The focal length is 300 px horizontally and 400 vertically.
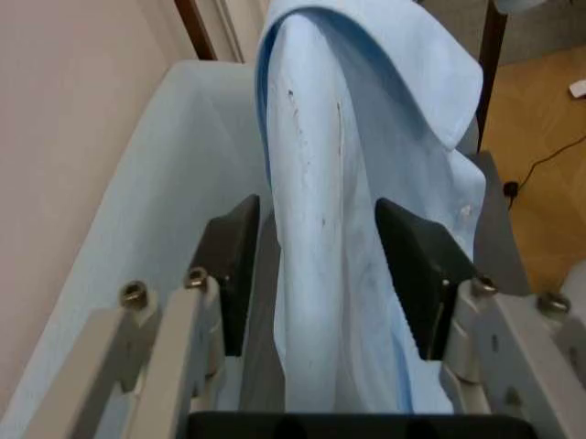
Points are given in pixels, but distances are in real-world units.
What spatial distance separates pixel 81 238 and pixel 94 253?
0.317ft

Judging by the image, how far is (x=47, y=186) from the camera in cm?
46.2

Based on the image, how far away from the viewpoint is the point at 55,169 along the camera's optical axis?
0.475 metres

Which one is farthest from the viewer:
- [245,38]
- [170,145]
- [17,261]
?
[245,38]

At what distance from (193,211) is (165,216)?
0.071m

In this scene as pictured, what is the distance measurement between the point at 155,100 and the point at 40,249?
299 millimetres

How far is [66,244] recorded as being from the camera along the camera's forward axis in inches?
18.99

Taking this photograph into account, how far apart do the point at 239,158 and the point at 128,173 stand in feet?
0.874

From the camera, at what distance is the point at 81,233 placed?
1.669ft

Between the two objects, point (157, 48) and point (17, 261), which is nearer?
point (17, 261)

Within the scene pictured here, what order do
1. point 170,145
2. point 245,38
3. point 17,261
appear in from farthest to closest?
point 245,38
point 170,145
point 17,261

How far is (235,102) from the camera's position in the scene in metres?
0.675

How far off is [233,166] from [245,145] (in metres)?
0.050

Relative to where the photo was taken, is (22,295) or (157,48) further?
(157,48)

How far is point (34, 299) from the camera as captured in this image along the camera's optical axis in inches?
17.02

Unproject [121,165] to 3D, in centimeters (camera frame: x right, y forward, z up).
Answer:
(-30.8, 54.0, 7.5)

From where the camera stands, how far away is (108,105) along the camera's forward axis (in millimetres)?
582

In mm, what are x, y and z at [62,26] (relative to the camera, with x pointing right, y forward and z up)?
(-390, 508, 249)

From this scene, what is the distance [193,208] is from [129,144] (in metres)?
0.149

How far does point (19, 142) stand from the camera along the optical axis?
0.431m

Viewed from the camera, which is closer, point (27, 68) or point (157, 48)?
point (27, 68)

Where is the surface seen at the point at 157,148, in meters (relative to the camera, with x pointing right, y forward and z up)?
(-0.253, 0.567, 0.102)

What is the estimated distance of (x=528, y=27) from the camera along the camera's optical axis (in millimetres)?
1373
